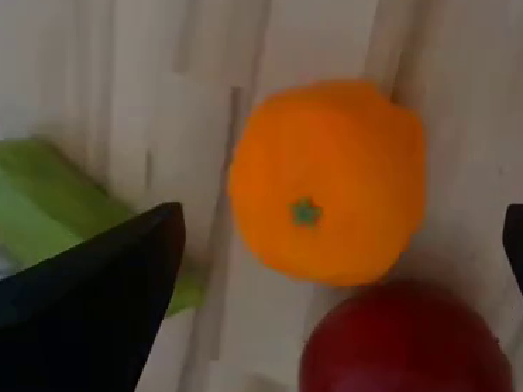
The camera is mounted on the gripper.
Measure the sideways offset of the red apple at (401, 344) from the jaws. Tell me briefly.
Answer: Just about 0.020 meters to the right.
Compute the distance along the gripper's forward axis from the finger tips to the red apple at (401, 344). Tell me briefly.
Answer: About 0.024 meters.
